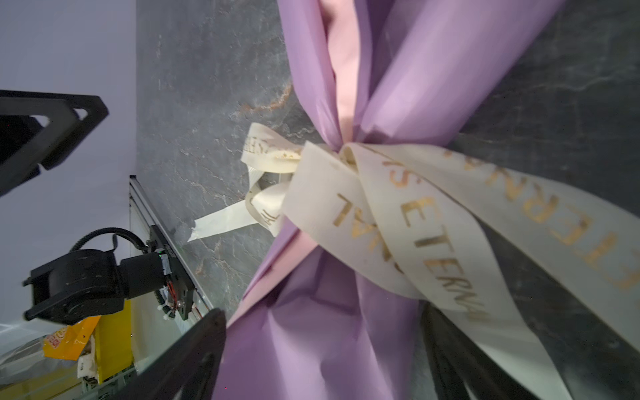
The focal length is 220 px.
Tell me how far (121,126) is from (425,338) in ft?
2.279

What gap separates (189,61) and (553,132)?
374mm

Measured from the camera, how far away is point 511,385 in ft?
0.183

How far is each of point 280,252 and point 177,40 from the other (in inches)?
14.36

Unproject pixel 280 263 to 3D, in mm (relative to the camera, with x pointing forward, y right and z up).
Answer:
(114, -22, -34)

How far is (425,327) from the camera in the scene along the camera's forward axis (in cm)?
9.0

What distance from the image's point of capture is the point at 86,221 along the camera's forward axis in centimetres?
55.7

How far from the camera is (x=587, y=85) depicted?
82 mm

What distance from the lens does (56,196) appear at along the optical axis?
0.500 meters

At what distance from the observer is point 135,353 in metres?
0.688

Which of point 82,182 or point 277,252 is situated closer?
point 277,252

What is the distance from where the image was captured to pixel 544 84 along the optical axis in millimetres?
89

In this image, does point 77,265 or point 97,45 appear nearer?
point 77,265

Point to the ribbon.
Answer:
(432,222)

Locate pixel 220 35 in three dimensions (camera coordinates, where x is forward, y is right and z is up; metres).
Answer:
(0.246, -0.113, 0.161)

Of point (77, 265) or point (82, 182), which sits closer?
point (77, 265)

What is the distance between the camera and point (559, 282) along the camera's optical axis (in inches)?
3.57

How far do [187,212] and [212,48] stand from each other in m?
0.217
